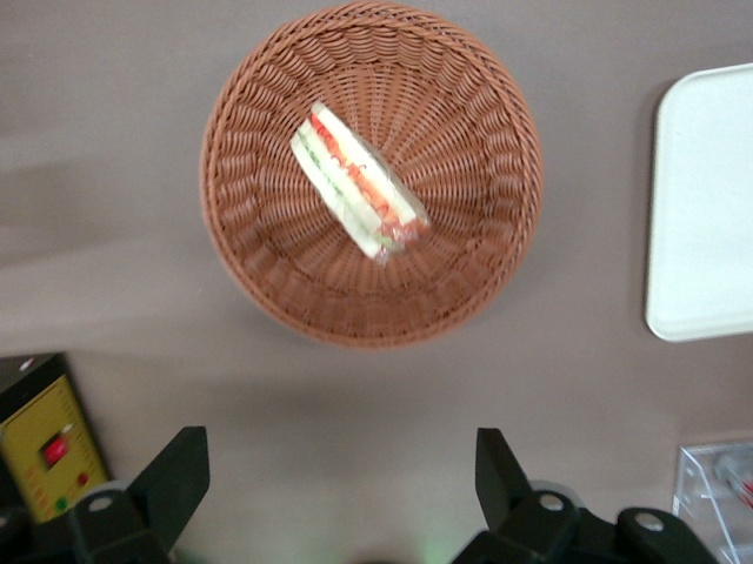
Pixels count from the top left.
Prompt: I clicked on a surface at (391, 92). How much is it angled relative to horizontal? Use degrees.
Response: 3

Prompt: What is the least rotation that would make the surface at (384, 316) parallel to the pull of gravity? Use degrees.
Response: 34

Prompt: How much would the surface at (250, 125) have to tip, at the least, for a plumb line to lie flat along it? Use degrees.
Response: 29

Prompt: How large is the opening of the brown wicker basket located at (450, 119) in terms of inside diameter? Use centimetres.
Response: 27.3

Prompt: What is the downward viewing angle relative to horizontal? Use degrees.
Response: 71

